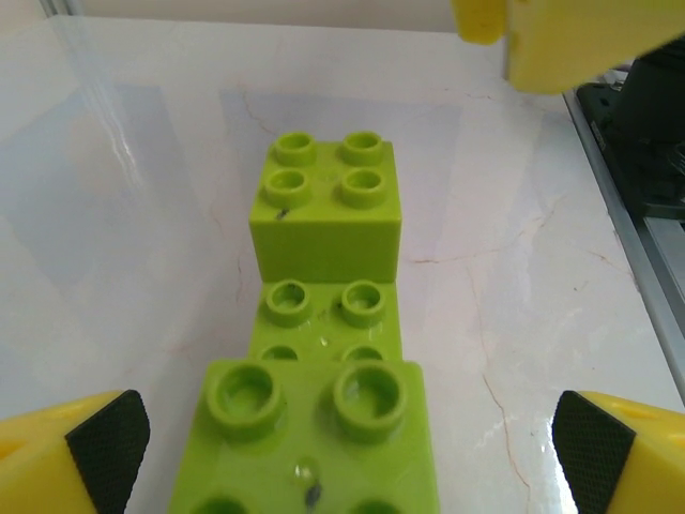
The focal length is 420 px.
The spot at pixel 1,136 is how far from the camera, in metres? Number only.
0.368

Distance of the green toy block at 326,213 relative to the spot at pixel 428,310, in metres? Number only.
0.140

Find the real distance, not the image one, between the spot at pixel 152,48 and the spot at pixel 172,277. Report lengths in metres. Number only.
0.419

